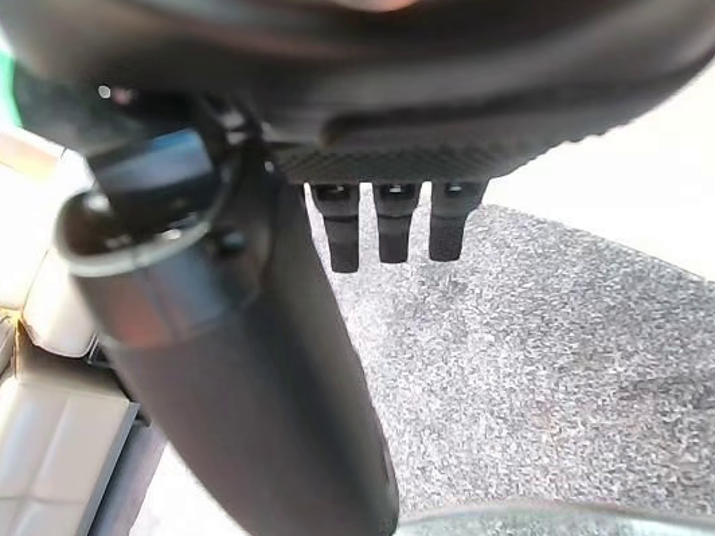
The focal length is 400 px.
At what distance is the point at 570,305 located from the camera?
0.40m

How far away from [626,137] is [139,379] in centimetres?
50.6

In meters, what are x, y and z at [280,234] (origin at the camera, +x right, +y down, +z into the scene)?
(-0.012, -0.005, 0.064)

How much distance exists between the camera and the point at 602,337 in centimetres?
36.5

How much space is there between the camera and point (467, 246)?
512mm

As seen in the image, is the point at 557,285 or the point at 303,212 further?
the point at 557,285

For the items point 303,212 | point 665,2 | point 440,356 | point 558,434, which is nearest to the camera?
point 665,2

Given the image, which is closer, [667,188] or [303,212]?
[303,212]

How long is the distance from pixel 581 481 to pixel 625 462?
1.54 inches

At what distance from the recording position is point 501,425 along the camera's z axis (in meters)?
0.40

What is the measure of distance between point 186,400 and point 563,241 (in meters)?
0.44

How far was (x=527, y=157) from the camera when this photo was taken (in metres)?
0.07

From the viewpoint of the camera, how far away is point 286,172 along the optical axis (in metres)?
0.07

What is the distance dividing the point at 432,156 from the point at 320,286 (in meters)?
0.03

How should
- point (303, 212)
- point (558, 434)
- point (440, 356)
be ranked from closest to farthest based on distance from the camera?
point (303, 212), point (558, 434), point (440, 356)

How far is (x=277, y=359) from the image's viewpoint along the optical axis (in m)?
0.07

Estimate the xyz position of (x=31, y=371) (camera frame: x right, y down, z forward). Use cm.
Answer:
(-72.8, 23.2, 89.3)

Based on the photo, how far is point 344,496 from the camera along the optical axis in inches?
3.40

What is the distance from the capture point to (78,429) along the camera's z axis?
0.90m

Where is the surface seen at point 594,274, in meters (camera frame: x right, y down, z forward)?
(0.227, 0.007, 0.392)

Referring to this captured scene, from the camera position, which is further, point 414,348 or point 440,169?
point 414,348

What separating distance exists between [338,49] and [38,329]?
114.5 centimetres

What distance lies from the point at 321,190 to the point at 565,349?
0.35 metres
